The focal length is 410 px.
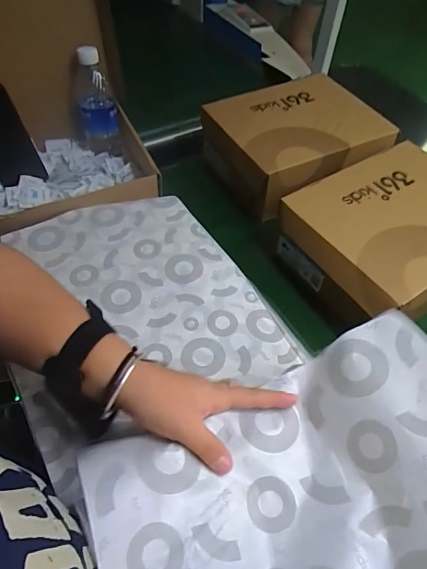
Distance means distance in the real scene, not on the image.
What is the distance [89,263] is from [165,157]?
1.331 ft

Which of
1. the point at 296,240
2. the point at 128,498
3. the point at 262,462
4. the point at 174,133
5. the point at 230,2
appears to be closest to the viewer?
the point at 128,498

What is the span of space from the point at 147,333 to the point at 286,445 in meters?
0.20

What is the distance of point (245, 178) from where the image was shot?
698 millimetres

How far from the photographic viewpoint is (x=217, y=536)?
0.27 meters

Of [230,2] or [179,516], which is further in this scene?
[230,2]

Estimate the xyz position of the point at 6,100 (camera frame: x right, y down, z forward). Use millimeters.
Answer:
(-286, -256, 569)

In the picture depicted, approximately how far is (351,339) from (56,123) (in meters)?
0.59

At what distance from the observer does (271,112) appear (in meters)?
0.74

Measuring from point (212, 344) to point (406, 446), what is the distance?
22.5cm

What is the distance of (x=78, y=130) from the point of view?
686 mm

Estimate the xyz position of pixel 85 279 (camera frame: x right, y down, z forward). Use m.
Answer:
(-0.154, -0.006, 0.495)

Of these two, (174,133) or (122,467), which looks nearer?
(122,467)

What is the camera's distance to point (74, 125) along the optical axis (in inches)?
26.71

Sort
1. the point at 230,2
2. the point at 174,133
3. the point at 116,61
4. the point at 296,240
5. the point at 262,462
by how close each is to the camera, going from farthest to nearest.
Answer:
the point at 230,2, the point at 174,133, the point at 116,61, the point at 296,240, the point at 262,462

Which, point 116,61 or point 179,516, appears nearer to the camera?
point 179,516

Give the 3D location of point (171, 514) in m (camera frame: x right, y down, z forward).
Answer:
(-0.028, 0.152, 0.272)

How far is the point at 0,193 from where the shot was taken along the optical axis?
23.62 inches

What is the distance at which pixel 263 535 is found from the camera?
0.28 meters

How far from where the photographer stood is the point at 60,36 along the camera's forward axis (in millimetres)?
522

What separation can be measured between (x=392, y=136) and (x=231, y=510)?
0.67m

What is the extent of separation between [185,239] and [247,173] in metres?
0.21

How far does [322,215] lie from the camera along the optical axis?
0.59 m
